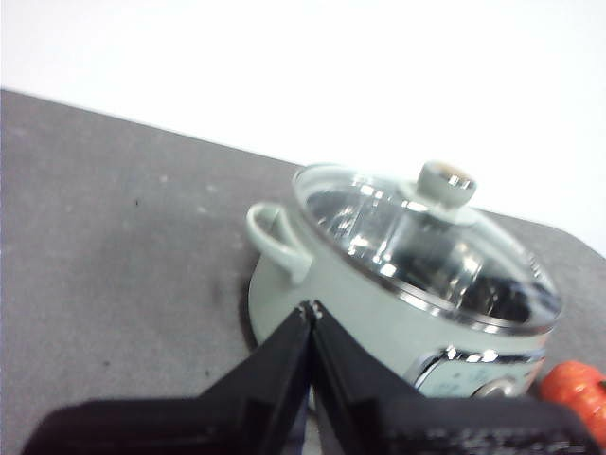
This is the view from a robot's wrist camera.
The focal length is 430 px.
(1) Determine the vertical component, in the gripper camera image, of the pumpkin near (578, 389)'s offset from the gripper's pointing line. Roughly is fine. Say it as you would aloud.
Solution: Down twenty-two centimetres
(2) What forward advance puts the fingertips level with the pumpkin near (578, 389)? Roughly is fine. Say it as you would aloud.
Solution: Twenty-two centimetres
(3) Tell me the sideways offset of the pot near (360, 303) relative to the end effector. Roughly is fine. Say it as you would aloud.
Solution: Right three centimetres
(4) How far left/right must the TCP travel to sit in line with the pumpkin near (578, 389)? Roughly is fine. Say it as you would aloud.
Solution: Right twenty-six centimetres
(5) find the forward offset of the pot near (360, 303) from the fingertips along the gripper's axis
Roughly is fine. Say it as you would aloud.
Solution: Thirteen centimetres
